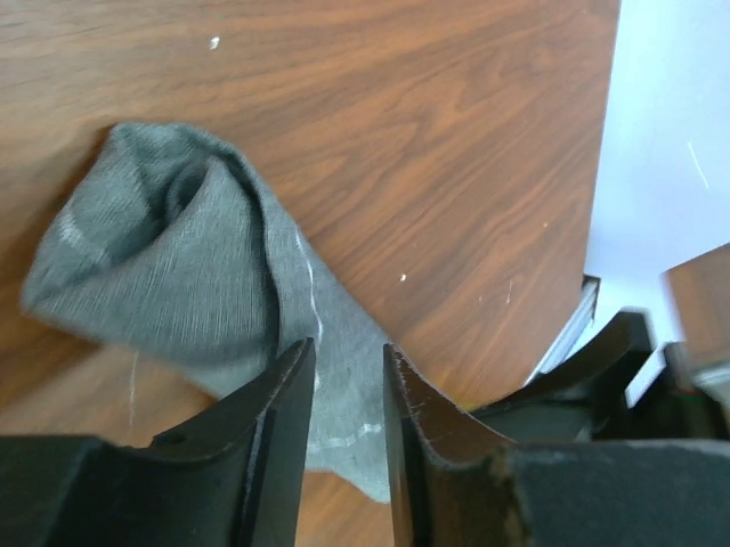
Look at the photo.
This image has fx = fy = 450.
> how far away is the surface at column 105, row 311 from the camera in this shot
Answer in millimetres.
115 millimetres.
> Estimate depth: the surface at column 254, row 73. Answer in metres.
0.162 metres.
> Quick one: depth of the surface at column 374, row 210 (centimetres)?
23.6 centimetres.
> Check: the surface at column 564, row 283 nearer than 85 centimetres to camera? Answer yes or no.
Yes.
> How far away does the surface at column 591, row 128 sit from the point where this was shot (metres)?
0.469 metres.
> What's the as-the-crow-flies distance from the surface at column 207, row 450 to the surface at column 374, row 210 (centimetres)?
18.5 centimetres.
